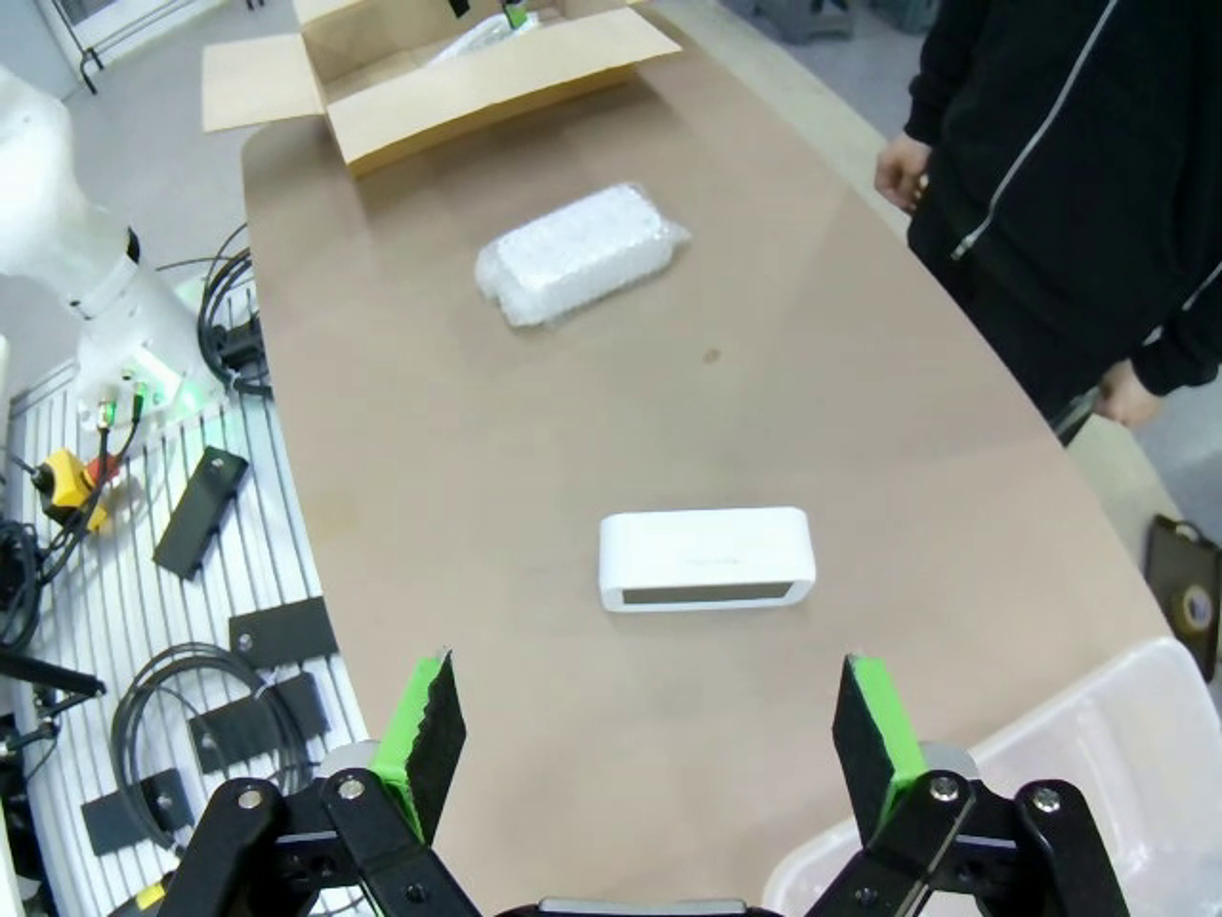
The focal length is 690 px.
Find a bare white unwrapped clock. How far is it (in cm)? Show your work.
Position in the image: (707, 558)
Opposite edges: (597, 564), (813, 556)
Apparent size = sqrt((813 - 597)**2 + (564 - 556)**2) = 216 px
Real size ~ 13.3 cm
Depth = focal length * real size / apparent size = 690 * 13.3 / 216 = 42.5 cm
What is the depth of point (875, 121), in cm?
200.1
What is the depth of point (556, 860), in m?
0.404
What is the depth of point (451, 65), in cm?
60.1
